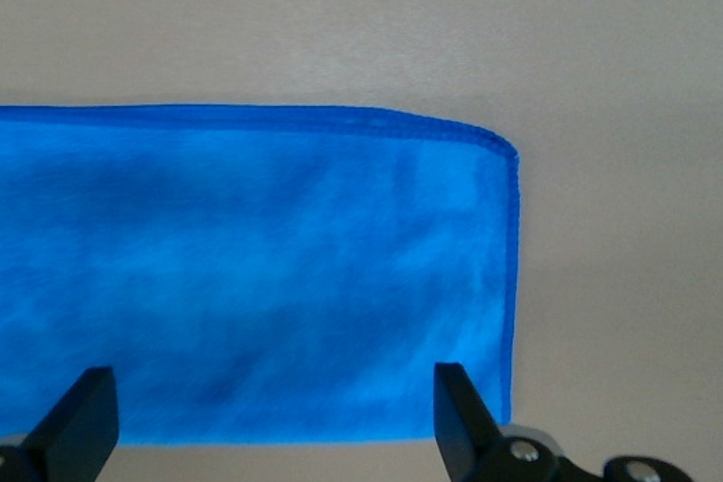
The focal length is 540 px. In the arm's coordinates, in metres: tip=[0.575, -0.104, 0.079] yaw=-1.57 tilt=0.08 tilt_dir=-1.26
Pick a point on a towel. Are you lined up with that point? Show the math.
Towel: pixel (272, 268)
Going straight down, the gripper lands at: (273, 299)
Offset right in the picture ≈ 0.000 m
Offset up in the picture ≈ 0.014 m
Picture right, in the arm's axes = (cos(yaw), sin(yaw)) = (cos(-1.57), sin(-1.57)) = (0.001, -1.000)
Picture up, in the arm's axes = (-sin(yaw), cos(yaw)) = (1.000, 0.001)
Move = offset right * picture right + offset up * picture up = 0.000 * (0.001, -1.000) + 0.014 * (1.000, 0.001) = (0.014, 0.000) m
Target = tip + move = (0.575, -0.104) + (0.014, 0.000) = (0.589, -0.104) m
Distance to move = sqrt(0.014^2 + 0.000^2) = 0.014 m
Lined up (within 0.02 m)? 0.014 < 0.02, so yes
